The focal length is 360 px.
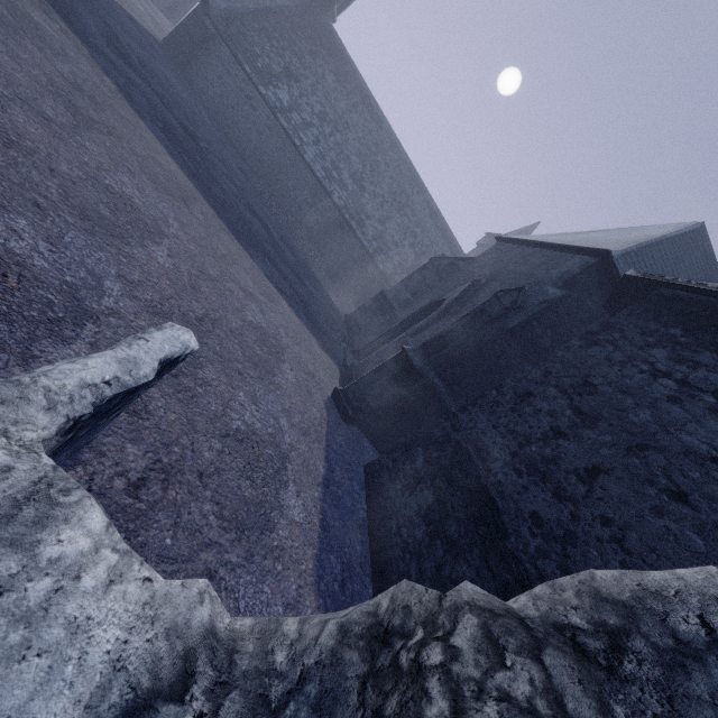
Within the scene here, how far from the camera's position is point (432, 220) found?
90.3ft

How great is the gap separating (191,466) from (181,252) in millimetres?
4564

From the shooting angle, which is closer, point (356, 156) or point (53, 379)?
point (53, 379)

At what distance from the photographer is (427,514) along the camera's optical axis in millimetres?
6285

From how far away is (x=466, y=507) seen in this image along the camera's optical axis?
5.89 m

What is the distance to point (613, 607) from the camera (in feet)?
3.57

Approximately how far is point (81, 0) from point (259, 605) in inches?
665

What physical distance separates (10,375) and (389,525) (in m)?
5.85

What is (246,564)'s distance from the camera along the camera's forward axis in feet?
12.8

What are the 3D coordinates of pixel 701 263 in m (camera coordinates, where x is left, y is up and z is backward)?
(-11.08, 3.10, -11.61)

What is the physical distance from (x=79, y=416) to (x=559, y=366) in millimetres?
7768

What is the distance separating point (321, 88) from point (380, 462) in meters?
24.1

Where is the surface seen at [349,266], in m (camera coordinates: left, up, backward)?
(0.61, 5.95, -23.06)

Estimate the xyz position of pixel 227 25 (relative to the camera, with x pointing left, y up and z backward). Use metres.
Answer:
(6.98, 17.68, -19.02)

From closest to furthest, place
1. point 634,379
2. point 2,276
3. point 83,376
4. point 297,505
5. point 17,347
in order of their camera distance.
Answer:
point 83,376, point 17,347, point 2,276, point 297,505, point 634,379

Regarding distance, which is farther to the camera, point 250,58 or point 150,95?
point 250,58

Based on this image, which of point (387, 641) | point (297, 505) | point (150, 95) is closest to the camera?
point (387, 641)

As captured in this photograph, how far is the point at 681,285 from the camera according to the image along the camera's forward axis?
20.4 ft

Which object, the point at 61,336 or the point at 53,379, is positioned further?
the point at 61,336

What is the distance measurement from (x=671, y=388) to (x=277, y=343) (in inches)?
288

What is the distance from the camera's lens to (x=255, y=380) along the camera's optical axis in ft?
21.3

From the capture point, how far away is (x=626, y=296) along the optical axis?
8.16m

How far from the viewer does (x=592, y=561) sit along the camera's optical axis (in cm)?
420
